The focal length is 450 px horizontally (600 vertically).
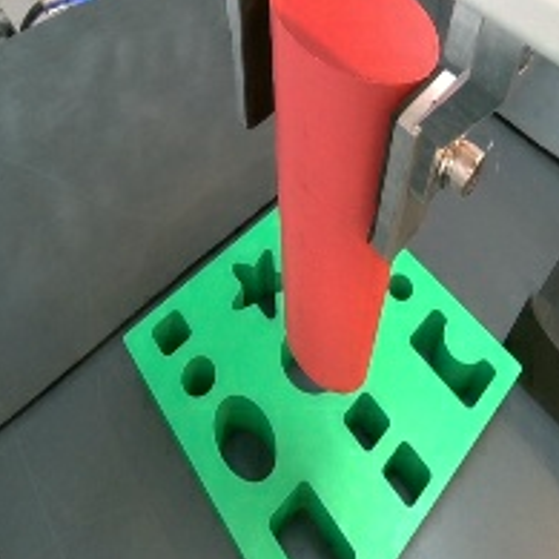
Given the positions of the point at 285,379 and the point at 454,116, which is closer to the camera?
the point at 454,116

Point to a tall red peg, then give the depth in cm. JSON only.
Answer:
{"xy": [333, 170], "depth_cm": 13.7}

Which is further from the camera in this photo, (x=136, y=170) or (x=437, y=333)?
(x=136, y=170)

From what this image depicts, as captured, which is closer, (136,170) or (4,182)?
(4,182)

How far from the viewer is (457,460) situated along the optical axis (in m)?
0.320

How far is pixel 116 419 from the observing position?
39.2cm

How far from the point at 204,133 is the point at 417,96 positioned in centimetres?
36.5

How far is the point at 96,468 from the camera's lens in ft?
1.224

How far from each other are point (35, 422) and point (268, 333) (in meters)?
0.208

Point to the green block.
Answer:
(182, 342)

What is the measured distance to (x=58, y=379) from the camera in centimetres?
41.0

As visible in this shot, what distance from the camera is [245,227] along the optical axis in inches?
19.26

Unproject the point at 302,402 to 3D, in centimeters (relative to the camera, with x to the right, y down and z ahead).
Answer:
(1.8, 7.0, 34.3)

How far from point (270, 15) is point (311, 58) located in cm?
3.5

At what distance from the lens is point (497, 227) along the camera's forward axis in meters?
0.483

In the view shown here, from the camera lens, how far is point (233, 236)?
484 mm

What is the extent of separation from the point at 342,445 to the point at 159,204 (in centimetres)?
24.5

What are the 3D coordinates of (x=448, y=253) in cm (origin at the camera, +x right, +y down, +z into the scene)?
(17.9, -2.1, 46.8)

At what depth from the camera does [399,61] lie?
11.8 centimetres
